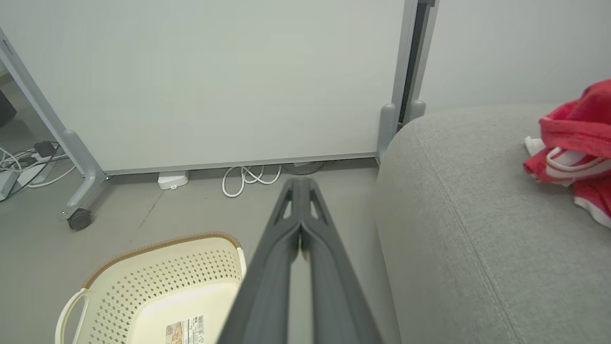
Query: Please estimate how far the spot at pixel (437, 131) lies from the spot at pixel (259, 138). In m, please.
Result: 0.509
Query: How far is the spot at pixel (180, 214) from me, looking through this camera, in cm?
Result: 77.0
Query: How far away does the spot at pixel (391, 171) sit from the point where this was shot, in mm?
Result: 439
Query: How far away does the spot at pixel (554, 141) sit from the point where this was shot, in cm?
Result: 23.7
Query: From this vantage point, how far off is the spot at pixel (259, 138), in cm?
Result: 76.8
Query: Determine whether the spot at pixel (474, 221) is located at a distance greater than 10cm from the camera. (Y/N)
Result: Y
